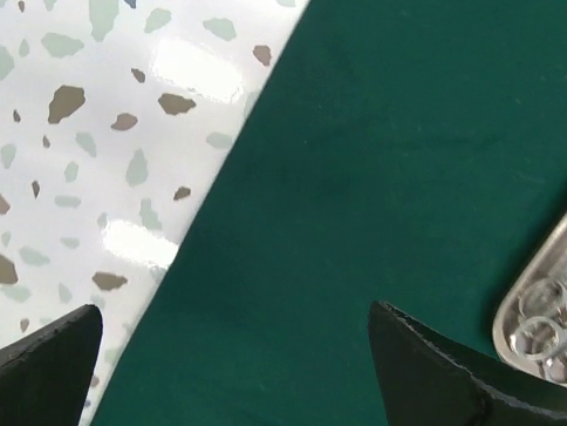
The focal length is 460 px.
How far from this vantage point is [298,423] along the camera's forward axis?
0.278 metres

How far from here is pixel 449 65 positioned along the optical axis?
0.805 feet

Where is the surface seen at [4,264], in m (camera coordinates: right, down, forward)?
(-0.160, 0.029, 0.251)

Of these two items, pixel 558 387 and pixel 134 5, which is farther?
pixel 134 5

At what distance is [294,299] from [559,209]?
6.22 inches

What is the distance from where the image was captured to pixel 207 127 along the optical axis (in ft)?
0.802

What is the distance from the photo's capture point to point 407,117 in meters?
0.249

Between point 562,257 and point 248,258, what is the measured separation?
7.03 inches

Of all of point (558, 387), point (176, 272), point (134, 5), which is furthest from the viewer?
point (176, 272)

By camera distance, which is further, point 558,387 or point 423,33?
point 423,33

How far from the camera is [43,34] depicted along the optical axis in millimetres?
230

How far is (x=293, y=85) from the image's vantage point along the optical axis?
0.242 meters

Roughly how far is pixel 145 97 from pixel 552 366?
28.1cm

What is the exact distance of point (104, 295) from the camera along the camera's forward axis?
258 mm

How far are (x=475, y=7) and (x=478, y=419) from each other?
0.735ft

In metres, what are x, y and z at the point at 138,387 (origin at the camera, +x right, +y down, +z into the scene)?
(-0.088, 0.107, 0.269)

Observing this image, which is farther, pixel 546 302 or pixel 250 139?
pixel 546 302

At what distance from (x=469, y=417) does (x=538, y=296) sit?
0.220m

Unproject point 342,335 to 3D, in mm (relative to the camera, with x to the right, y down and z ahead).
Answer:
(35, 72, 269)

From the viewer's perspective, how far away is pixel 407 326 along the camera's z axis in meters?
0.117

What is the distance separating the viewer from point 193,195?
0.822 feet

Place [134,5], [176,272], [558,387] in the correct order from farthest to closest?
1. [176,272]
2. [134,5]
3. [558,387]

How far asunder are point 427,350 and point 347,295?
0.541ft
